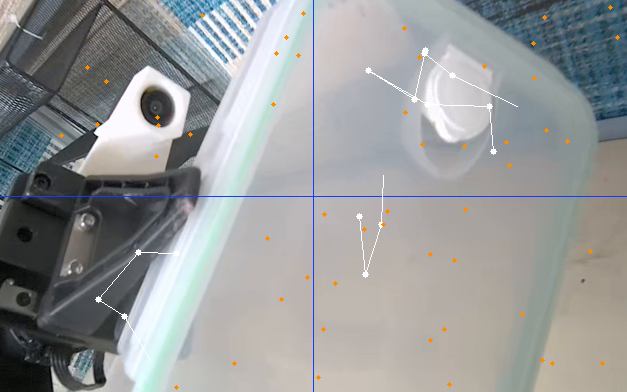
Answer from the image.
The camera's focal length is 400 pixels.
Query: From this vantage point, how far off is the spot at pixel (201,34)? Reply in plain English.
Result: The z-distance from the camera to the spot at pixel (201,34) is 473 mm.
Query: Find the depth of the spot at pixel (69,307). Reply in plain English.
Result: The camera's distance to the spot at pixel (69,307) comes out to 147 mm.
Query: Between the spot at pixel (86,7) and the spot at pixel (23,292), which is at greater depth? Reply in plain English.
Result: Comparing the spot at pixel (86,7) with the spot at pixel (23,292), the object at greater depth is the spot at pixel (86,7).
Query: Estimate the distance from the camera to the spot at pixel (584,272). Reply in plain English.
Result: From where the picture was taken, the spot at pixel (584,272) is about 361 mm away.
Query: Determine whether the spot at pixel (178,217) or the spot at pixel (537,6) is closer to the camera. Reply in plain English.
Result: Depth-wise, of the spot at pixel (178,217) and the spot at pixel (537,6), the nearer is the spot at pixel (178,217).
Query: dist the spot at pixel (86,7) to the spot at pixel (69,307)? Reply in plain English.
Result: The estimated distance from the spot at pixel (69,307) to the spot at pixel (86,7) is 380 mm.
